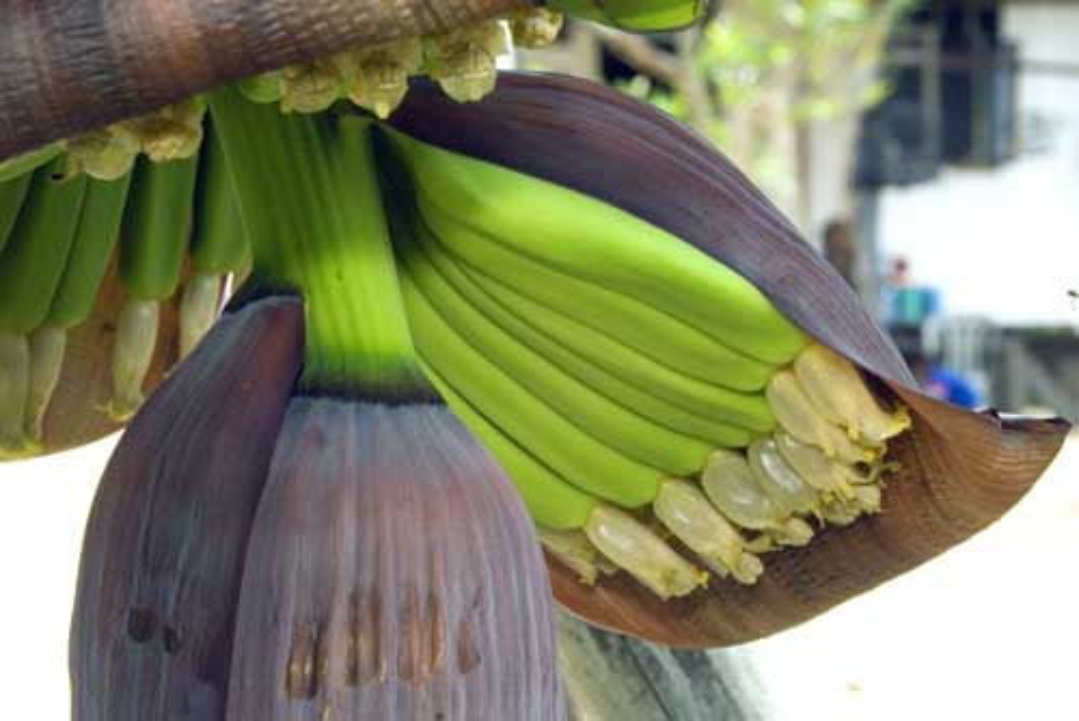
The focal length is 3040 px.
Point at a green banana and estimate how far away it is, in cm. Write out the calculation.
Location: (605, 249)
Endpoints: (389, 137), (803, 344)
Span in the image = √((803 − 389)² + (344 − 137)²) = 463 px
True span ≈ 10.0 cm
Distance from the camera = focal length × true span ÷ span in the image = 3040 × 10.0 ÷ 463 = 65.7 cm
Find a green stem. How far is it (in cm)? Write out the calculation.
Location: (322, 242)
Endpoints: (234, 89), (387, 398)
Span in the image = √((387 − 234)² + (398 − 89)²) = 345 px
True span ≈ 7.5 cm
Distance from the camera = focal length × true span ÷ span in the image = 3040 × 7.5 ÷ 345 = 66.1 cm
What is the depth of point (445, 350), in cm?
71.8
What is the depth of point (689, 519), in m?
0.714
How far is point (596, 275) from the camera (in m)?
0.664
